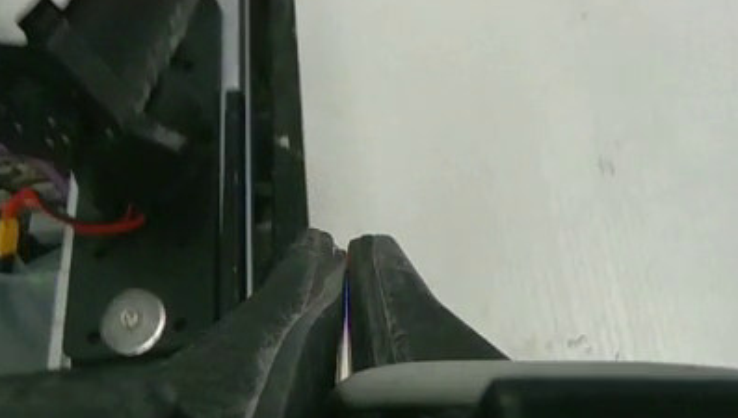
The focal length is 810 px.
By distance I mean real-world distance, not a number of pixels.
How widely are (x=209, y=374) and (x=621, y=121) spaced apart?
1.069ft

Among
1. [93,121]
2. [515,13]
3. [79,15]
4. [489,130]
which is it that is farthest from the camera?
[515,13]

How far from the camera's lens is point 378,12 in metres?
0.427

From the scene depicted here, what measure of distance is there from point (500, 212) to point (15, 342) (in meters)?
0.228

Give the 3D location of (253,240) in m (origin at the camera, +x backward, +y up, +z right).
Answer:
(-0.378, -0.014, -0.054)

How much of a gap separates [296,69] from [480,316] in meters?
0.164

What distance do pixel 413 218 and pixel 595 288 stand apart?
85 mm

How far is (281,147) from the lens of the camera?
400mm

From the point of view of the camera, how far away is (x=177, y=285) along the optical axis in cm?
36.0

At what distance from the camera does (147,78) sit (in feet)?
0.980

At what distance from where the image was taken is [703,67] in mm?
380

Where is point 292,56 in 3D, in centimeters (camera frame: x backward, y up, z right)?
(-42.5, 8.1, -4.0)

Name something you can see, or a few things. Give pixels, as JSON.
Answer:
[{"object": "grey cable", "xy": [434, 385]}]

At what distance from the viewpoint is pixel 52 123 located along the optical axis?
0.955ft

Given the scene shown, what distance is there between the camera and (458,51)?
40.7cm

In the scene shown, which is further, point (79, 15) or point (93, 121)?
point (93, 121)

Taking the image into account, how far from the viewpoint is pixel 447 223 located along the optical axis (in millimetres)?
366

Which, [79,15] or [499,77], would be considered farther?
[499,77]
